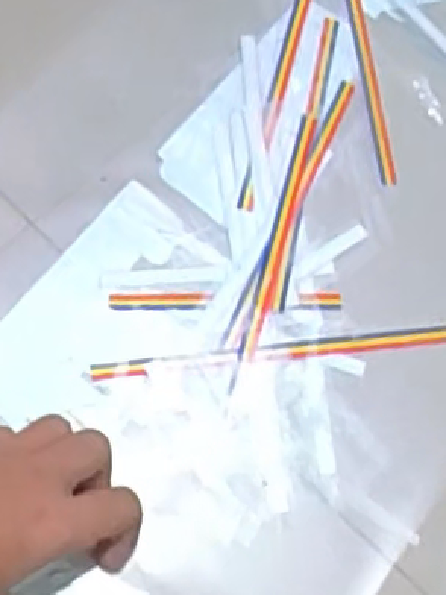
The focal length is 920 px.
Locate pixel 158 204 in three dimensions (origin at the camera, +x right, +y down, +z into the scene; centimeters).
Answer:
(-4.1, -5.9, 58.5)

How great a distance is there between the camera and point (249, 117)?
2.025 ft

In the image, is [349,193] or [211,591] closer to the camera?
[211,591]

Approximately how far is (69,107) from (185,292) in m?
0.142

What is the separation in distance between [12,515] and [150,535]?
0.109 metres

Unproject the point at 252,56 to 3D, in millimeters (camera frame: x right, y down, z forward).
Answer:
(20, -164, 639)

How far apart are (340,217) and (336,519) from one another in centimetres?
19.0

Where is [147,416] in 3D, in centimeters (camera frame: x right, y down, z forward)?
(-4.3, 6.9, 53.2)

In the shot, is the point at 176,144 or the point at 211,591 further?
the point at 176,144

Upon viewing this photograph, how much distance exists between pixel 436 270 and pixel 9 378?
270 millimetres

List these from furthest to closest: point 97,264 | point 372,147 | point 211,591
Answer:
point 372,147, point 97,264, point 211,591

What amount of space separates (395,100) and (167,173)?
168 mm

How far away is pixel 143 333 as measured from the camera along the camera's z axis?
551 mm

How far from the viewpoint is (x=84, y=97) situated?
0.588 metres

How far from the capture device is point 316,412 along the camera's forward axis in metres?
0.546

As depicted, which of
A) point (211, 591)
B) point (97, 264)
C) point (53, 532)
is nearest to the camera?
point (53, 532)

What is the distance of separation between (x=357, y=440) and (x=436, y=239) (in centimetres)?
14.4

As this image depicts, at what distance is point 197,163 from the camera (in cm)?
59.9

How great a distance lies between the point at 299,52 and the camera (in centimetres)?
63.9

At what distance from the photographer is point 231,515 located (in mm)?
517

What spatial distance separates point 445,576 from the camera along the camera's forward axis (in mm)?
521

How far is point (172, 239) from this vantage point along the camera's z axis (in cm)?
57.4
